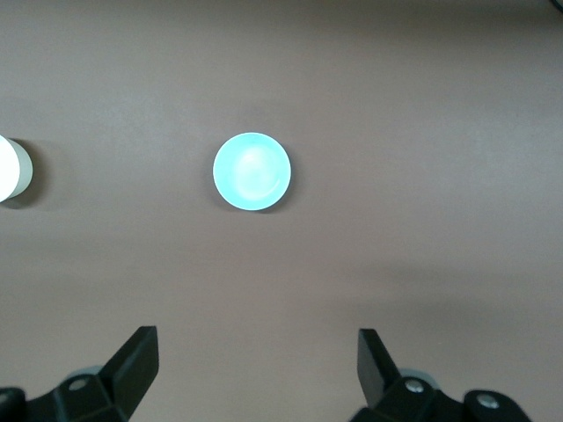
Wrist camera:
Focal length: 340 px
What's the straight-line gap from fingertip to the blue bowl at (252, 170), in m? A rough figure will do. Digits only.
0.42

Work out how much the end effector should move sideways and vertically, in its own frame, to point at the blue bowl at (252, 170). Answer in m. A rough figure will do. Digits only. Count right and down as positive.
[-0.04, -0.08]

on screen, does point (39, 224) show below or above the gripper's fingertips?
above

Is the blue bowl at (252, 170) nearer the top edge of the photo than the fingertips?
yes

